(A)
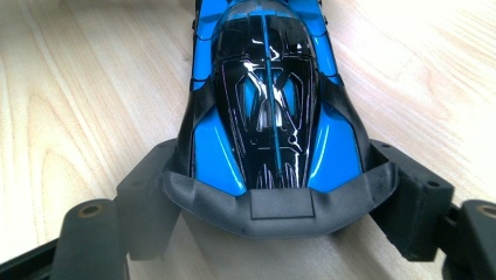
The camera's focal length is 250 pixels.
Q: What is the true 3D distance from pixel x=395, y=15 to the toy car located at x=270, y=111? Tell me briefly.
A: My estimate is 13.4 cm.
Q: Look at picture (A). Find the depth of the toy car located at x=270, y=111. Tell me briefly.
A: About 8.8 cm from the camera.
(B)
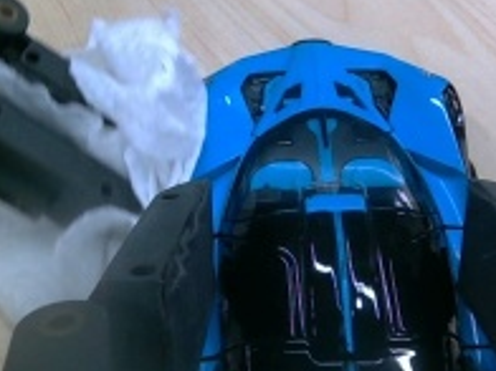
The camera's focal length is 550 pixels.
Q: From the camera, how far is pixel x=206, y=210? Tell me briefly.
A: Roughly 9.1 cm from the viewpoint.
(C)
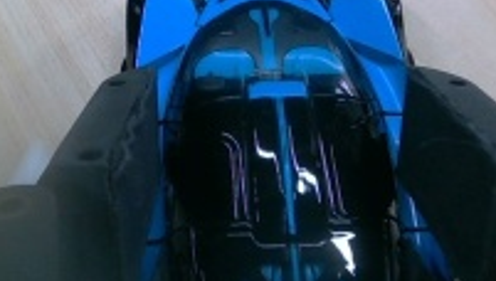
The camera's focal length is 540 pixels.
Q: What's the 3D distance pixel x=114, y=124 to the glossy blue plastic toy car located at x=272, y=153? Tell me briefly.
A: Somewhere around 2.7 cm.
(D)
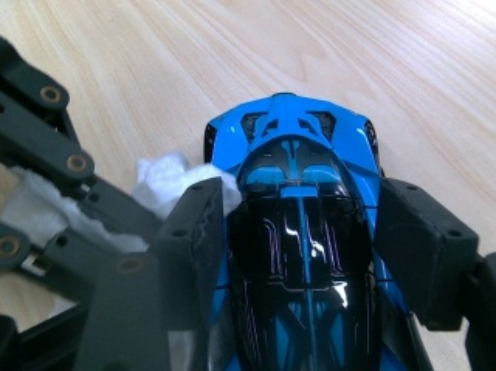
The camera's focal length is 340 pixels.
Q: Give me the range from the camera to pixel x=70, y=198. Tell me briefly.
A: About 10.2 cm from the camera.
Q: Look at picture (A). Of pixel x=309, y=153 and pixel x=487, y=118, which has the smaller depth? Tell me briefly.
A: It looks like pixel x=309, y=153 is nearer.
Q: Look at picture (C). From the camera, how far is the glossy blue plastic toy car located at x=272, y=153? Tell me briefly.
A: 8.8 cm from the camera.
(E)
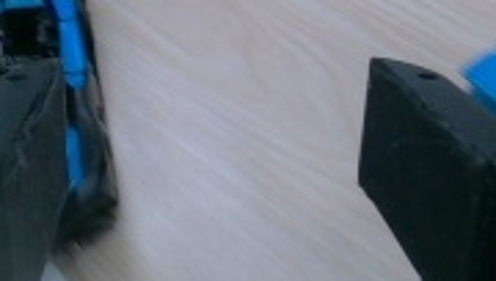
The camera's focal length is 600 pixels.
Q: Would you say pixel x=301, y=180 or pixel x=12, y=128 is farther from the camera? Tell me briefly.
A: Pixel x=301, y=180 is more distant.
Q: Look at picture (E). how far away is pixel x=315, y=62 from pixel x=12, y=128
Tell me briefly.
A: I get 16.1 cm.
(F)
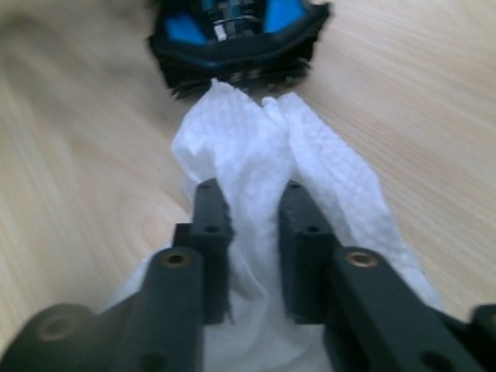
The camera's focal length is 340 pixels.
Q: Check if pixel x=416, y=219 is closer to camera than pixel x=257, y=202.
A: no
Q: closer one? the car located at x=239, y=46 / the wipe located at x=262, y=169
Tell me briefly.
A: Should be the wipe.
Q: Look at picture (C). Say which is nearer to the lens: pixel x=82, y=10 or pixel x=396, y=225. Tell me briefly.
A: Pixel x=396, y=225 sits closer.
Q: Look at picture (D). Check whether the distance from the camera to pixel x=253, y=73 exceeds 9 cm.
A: yes
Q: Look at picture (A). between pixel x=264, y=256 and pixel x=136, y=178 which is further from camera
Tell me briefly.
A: That would be pixel x=264, y=256.
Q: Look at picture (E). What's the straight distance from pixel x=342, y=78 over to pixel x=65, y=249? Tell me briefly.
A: Around 11.0 cm.
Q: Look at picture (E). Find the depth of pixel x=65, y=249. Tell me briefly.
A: 18.0 cm.
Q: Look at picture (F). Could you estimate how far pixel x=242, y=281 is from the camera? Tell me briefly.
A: That's 8.4 cm.
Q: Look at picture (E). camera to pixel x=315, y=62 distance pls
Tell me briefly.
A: It's roughly 21.9 cm from the lens.
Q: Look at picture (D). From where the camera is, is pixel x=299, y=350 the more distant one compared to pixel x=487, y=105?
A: no
